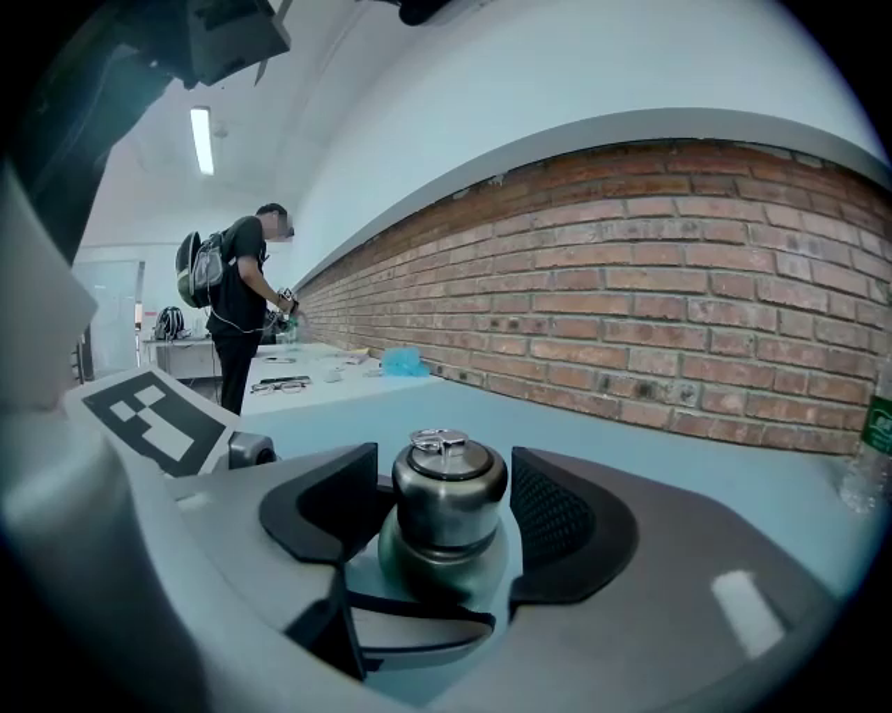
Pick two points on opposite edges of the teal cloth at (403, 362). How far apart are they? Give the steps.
True span: about 16.2 cm
Opposite edges: (381, 362), (424, 362)
Span in the image = 424 - 381 = 43 px
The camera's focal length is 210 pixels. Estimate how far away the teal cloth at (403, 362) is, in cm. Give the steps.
Depth = focal length * true span / span in the image = 210 * 16.2 / 43 = 79.1 cm
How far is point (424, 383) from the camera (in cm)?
66.5
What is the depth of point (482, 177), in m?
0.52
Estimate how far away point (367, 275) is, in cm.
112.9
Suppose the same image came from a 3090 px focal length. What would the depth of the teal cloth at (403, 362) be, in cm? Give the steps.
Depth = focal length * true span / span in the image = 3090 * 16.2 / 43 = 1164.1 cm
